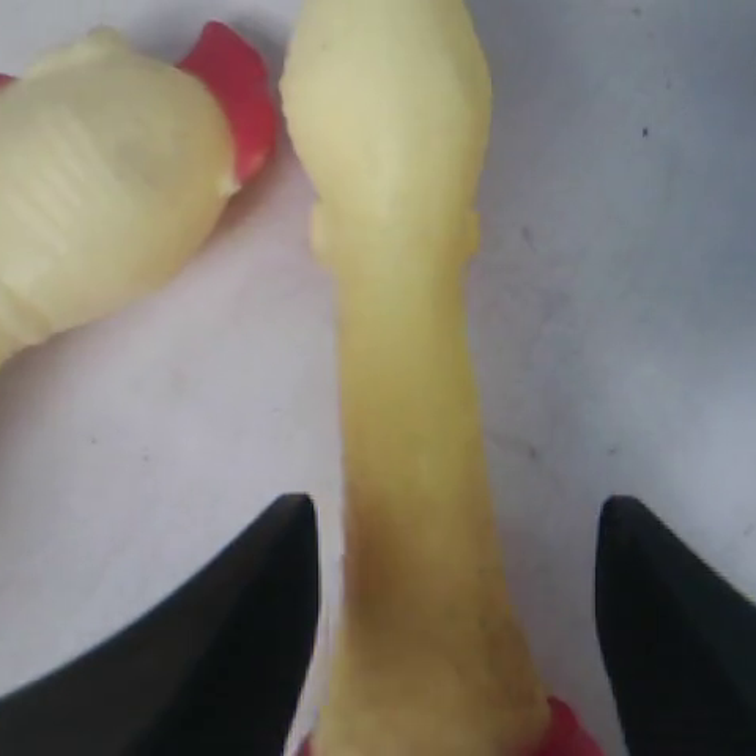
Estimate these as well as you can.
Find: distance between gripper tips and the chicken located at 100,164. Give it in millimeters.
About 87 millimetres

